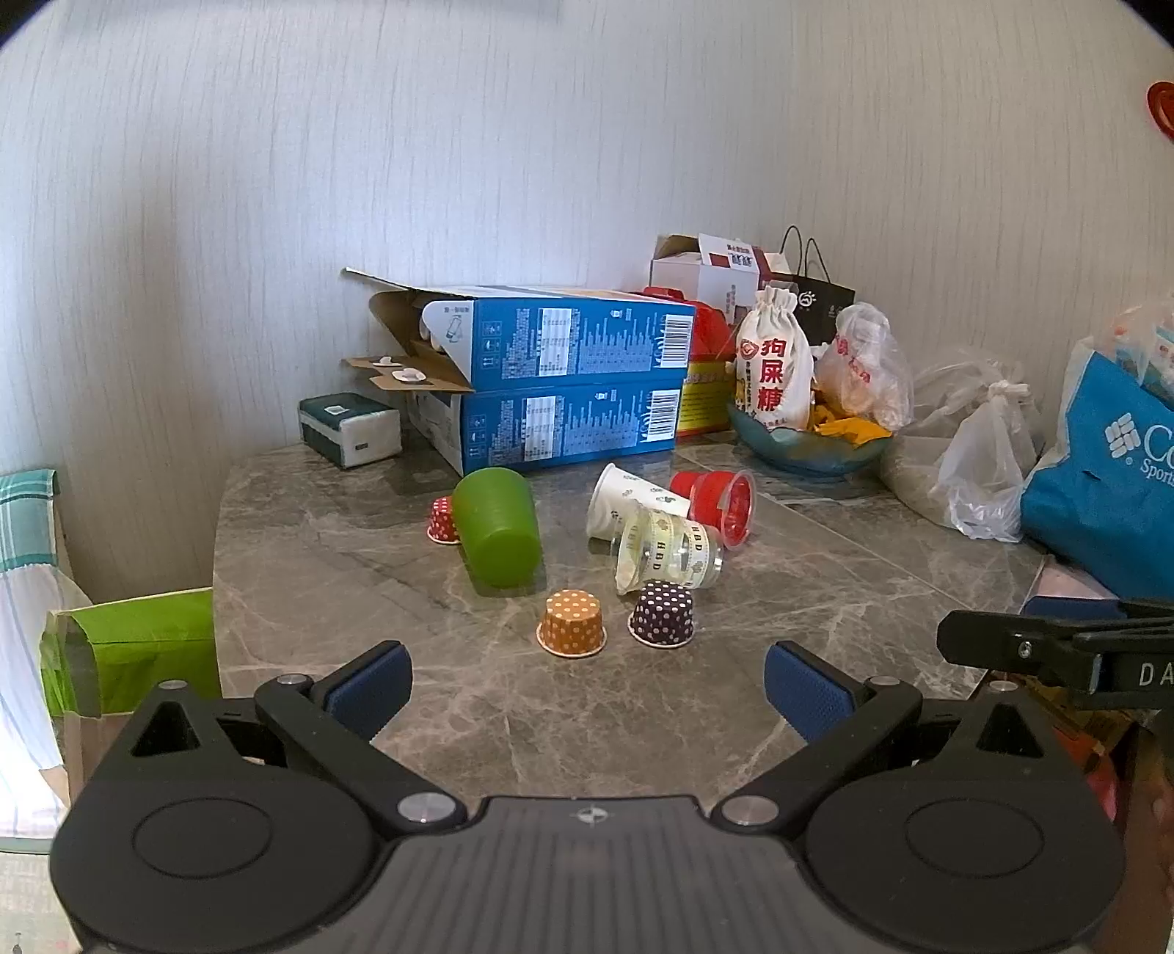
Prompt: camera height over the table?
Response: The camera is at 24.8 cm.

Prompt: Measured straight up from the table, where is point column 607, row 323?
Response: It's 17.4 cm up.

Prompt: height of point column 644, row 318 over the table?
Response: Its height is 18.0 cm.

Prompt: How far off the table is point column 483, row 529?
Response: Its height is 5.1 cm.

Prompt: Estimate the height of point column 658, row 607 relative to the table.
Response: It's 2.9 cm up.

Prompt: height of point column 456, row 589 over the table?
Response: Its height is 0.0 cm.

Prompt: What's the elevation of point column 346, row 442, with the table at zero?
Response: Its height is 3.5 cm.

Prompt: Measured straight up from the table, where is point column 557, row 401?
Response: Its height is 8.3 cm.

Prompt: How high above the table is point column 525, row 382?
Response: It's 10.9 cm up.

